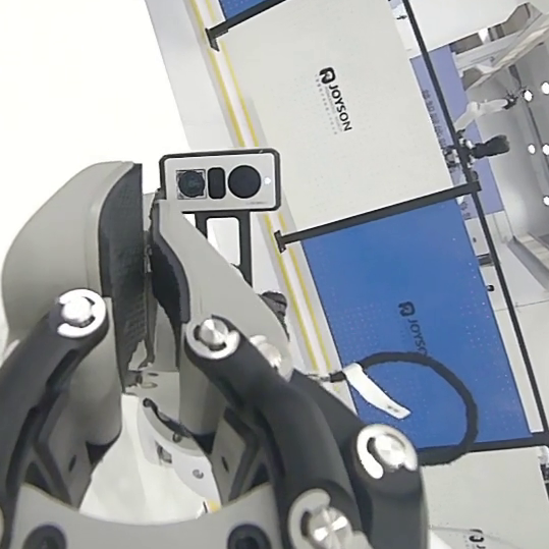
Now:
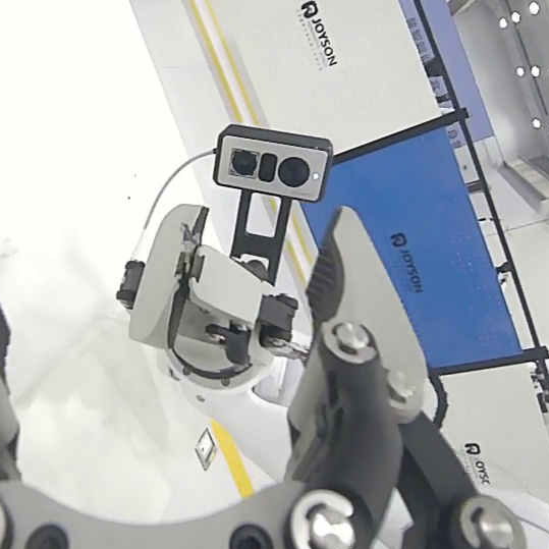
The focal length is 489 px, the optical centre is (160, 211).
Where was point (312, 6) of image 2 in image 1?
[329, 73]
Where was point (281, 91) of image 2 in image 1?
[295, 151]
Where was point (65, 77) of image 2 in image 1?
[98, 123]
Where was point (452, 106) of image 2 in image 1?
[464, 178]
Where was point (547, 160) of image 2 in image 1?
out of view
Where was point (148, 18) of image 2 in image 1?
[170, 73]
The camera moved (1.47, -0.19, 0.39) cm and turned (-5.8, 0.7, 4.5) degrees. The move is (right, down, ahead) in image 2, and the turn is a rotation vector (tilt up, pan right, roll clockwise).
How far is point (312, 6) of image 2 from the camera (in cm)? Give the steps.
Match in image 1: (329, 73)
Lens distortion: small
With the camera's turn undone = (329, 73) rotated by (5.8, -0.7, -4.5) degrees = (315, 5)
Shift in x = 315 - 312 = 3 px, too small to triangulate
Depth by eye: about 265.0 cm
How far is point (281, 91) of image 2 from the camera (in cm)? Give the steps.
Match in image 1: (295, 151)
Lens distortion: small
With the camera's turn undone = (295, 151) rotated by (5.8, -0.7, -4.5) degrees = (284, 90)
Shift in x = 284 - 281 = 3 px, too small to triangulate
Depth by eye: about 286.1 cm
